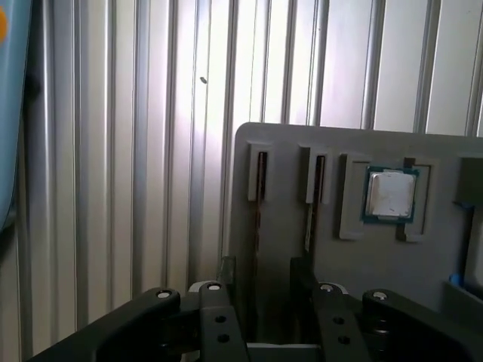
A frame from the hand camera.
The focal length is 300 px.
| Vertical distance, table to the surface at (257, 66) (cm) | 0.0 |
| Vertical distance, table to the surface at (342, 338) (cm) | 13.6 |
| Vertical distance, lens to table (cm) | 21.0 |
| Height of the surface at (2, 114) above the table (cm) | 3.3 |
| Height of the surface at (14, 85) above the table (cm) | 3.0 |
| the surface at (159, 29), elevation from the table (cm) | 0.0 |
